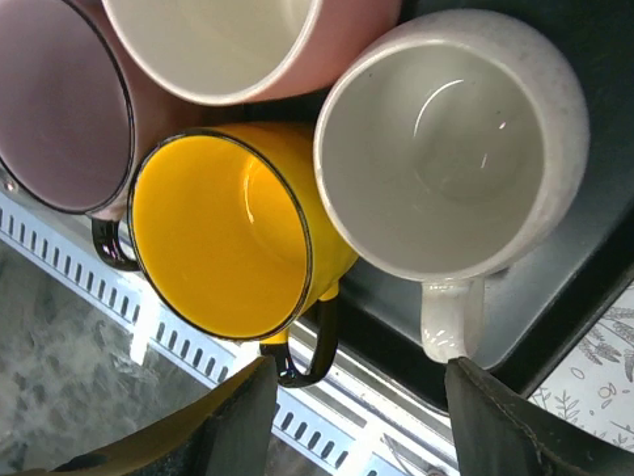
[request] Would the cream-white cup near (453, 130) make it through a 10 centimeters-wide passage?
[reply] yes
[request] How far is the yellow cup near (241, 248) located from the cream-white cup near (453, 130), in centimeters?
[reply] about 12.1 centimeters
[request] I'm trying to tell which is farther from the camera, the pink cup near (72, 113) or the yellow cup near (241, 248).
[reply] the yellow cup
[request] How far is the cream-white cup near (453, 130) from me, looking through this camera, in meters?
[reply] about 0.231 meters
